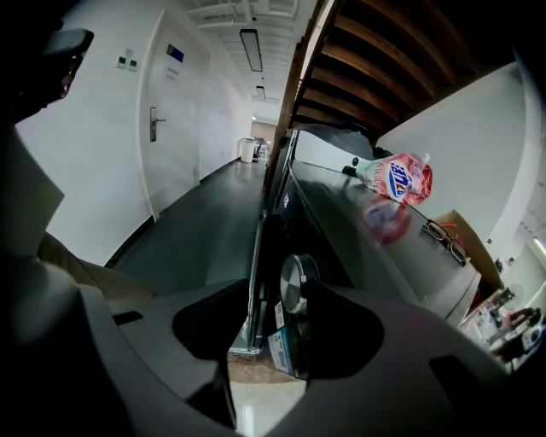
How far from the camera would you say the spot at (374, 169) is, in metres? Roughly is fine. Answer: 0.4
Need depth of the round silver dial seen at (295, 284) from the camera. (in metres) Roughly is fine. Answer: 0.1
How far do you reckon the round silver dial seen at (295, 284) is from the spot at (249, 224), in metres? Roughly is fine. Answer: 1.4
